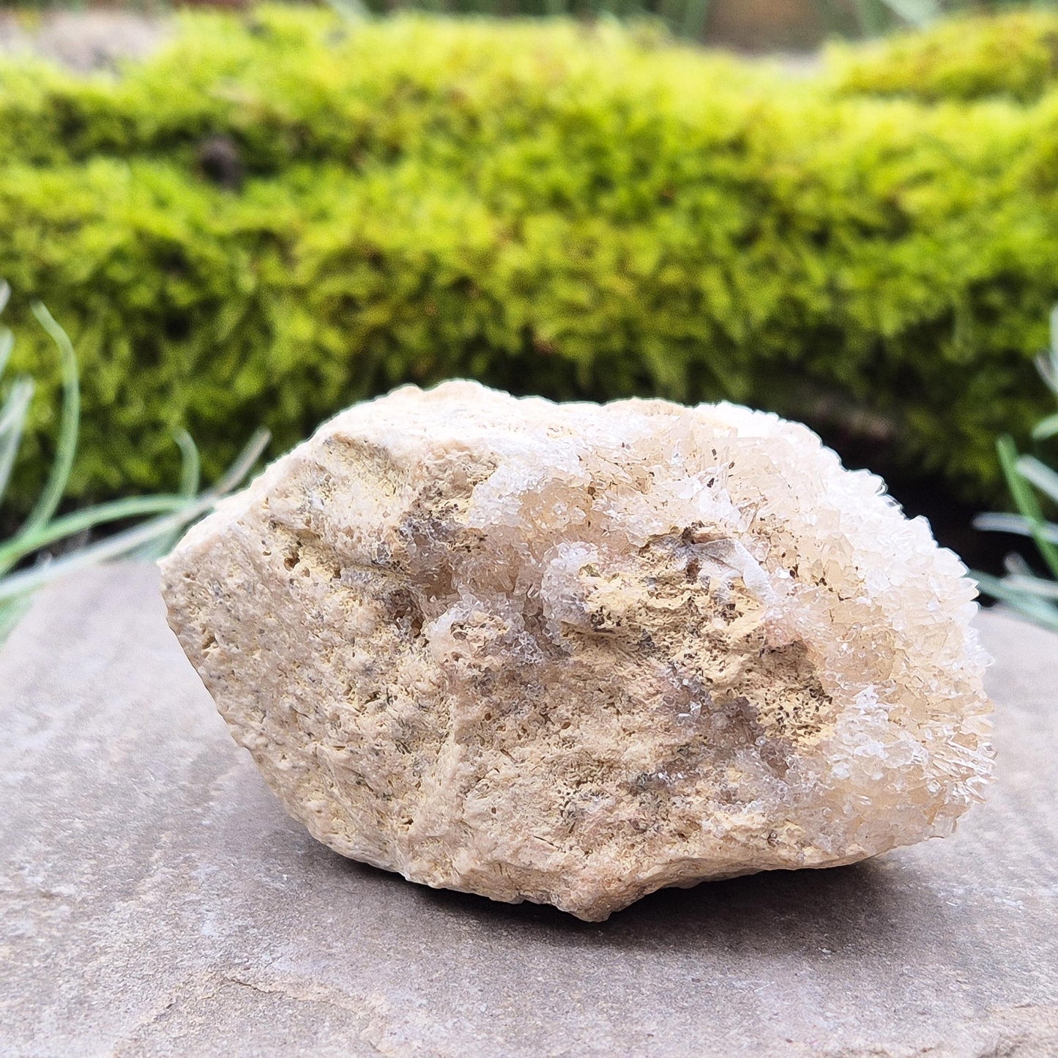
depth from camera for the rock specimen at (587, 649)
Tell me briefly. It's 7.4 inches away.
How much distance separates the camera from the spot at pixel (632, 471)? Tell me briefly. 7.4 inches, roughly.
What's the z-distance of the spot at pixel (650, 682) from the camera? Tell me briefly. 7.4 inches from the camera.
From where this photo was taken, how far away is the spot at pixel (468, 710)? Tell me briefly. Somewhere near 7.4 inches.
I want to know how far the spot at pixel (332, 608) is from the camera. Tell me briefly. I'd say 7.7 inches.
